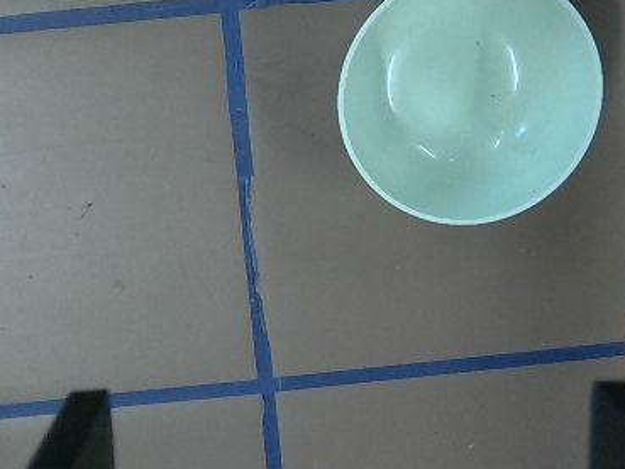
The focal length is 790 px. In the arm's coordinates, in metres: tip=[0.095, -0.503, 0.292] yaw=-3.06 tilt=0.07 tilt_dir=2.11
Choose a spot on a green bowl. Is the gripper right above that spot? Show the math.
Green bowl: at (471, 90)
Where the gripper would land: (293, 129)
Error right in the image ~ 0.103 m
Error up in the image ~ 0.021 m
Image right, in the arm's axes = (cos(yaw), sin(yaw)) = (cos(-3.06), sin(-3.06)) = (-0.997, -0.082)
Image up, in the arm's axes = (-sin(yaw), cos(yaw)) = (0.082, -0.997)
Move = error right * image right + error up * image up = 0.103 * (-0.997, -0.082) + 0.021 * (0.082, -0.997) = (-0.101, -0.029) m
New position = tip + move = (0.095, -0.503) + (-0.101, -0.029) = (-0.006, -0.532) m
Length of the move = sqrt((-0.101)**2 + (-0.029)**2) = 0.105 m
Lined up (within 0.02 m)? 0.105 >= 0.02, so no
